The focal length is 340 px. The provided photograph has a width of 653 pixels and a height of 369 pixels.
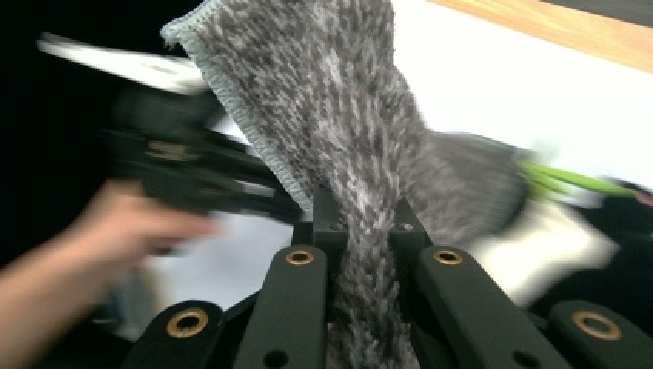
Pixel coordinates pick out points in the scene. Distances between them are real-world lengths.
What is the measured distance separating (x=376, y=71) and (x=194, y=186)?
0.162 m

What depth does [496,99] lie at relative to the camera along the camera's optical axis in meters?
0.336

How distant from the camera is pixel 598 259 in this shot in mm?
246

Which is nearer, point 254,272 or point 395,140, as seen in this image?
point 395,140

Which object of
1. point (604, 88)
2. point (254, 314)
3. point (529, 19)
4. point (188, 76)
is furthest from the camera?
point (529, 19)

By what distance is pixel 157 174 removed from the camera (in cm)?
21.5

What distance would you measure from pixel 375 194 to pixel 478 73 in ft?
1.097

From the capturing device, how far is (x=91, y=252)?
251 mm

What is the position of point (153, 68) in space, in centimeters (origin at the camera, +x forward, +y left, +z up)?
(20.6, 10.7, 7.2)

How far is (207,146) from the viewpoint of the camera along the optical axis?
25.0cm

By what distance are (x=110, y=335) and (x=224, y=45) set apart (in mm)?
442

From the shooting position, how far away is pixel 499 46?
0.362 metres

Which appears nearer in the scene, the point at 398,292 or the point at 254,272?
the point at 398,292

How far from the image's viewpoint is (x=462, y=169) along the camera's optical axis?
0.318m

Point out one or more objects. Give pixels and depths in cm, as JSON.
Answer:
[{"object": "grey cloth", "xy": [339, 116], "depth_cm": 9.2}]

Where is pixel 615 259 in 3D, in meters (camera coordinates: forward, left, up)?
(0.243, -0.212, -0.055)

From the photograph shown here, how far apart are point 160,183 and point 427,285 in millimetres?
198

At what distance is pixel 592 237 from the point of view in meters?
0.253
